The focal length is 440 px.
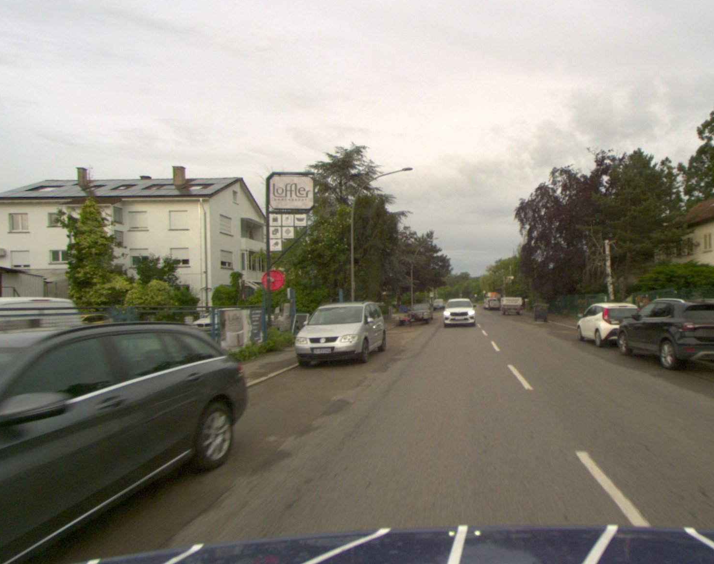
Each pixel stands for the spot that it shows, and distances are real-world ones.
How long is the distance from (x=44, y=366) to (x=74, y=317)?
5.76 m

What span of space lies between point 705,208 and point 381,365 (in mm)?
33709

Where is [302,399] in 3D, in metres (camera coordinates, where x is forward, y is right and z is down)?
(8.32, -0.86, 2.13)

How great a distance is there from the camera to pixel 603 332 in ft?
41.4

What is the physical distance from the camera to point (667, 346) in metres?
8.57

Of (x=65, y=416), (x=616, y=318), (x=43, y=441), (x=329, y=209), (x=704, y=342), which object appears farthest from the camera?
(x=329, y=209)

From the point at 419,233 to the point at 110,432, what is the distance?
62.1 m

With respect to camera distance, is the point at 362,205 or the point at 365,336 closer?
the point at 365,336

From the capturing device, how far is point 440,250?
71.8 metres

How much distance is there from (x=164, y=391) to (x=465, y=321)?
2163 centimetres

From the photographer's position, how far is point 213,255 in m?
37.0

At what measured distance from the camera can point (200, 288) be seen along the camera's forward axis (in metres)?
37.0

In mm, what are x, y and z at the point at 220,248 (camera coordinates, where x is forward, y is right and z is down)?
(38045, -9796, -2494)

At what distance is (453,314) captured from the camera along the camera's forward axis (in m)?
24.6

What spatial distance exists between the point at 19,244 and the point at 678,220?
48.9 metres

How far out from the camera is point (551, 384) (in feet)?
25.8

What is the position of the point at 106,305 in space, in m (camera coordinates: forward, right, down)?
(33.34, -15.33, 1.66)

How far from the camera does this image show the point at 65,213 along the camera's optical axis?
3294 cm

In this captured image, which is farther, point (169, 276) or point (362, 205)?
point (169, 276)

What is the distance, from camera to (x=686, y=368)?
29.6ft

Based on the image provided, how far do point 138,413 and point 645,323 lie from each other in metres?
10.3

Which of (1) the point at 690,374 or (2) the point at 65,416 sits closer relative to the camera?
(2) the point at 65,416

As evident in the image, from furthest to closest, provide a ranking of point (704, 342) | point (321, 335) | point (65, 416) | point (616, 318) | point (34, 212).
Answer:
1. point (34, 212)
2. point (616, 318)
3. point (321, 335)
4. point (704, 342)
5. point (65, 416)
